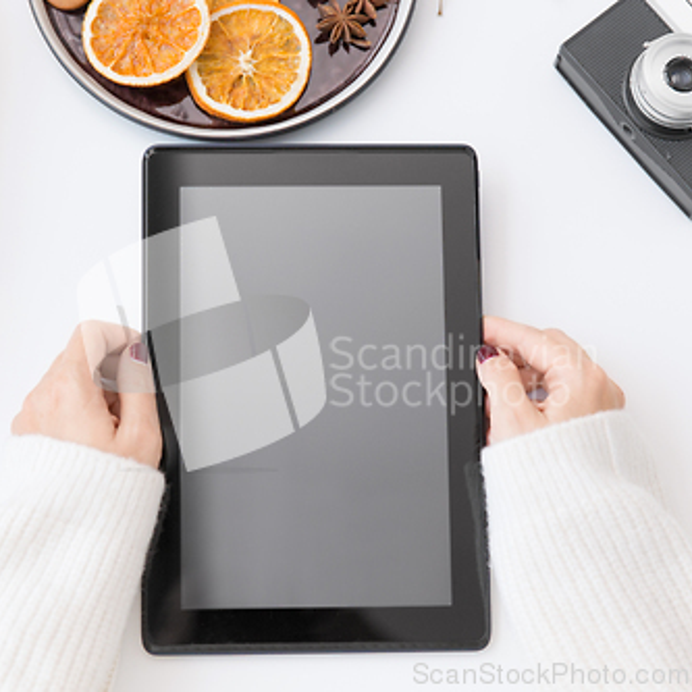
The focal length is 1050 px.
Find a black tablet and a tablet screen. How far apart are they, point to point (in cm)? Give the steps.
Black tablet: at (314, 400), depth ≈ 47.8 cm
Tablet screen: at (329, 431), depth ≈ 47.7 cm
Difference across the image ≈ 1.6 cm
Depth difference = 47.8 - 47.7 = 0.1 cm
Distance = √(difference across the image² + depth difference²) = √(1.6² + 0.1²) = 1.6 cm
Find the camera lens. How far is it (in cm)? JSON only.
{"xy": [678, 82], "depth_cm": 47.1}
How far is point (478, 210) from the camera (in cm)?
48.8
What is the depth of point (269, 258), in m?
0.484
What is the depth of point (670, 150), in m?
0.479
